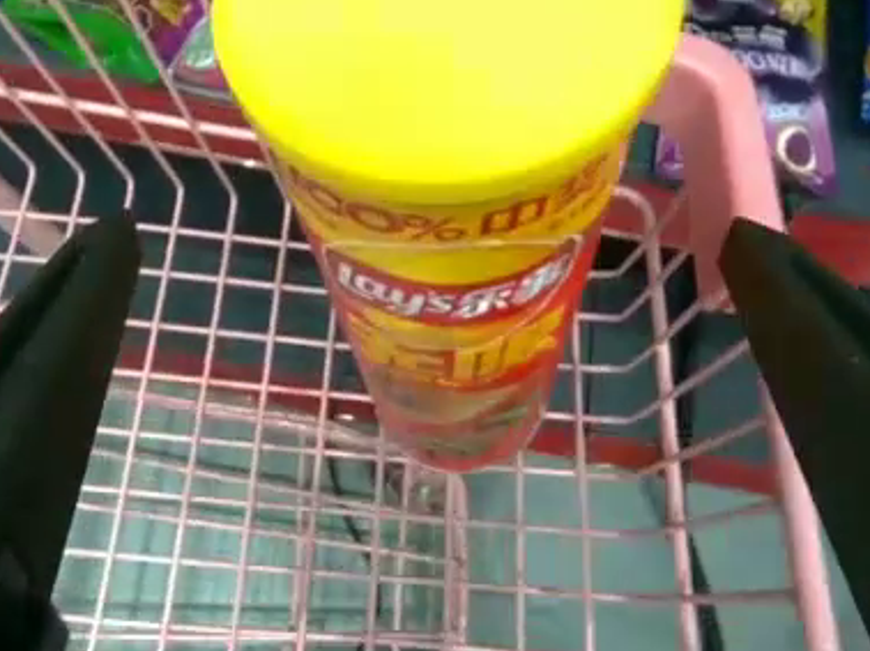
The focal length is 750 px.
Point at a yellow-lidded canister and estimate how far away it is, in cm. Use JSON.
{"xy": [449, 5], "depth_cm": 11.1}
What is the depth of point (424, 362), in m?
0.168
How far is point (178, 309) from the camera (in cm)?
84.8
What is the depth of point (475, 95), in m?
0.106
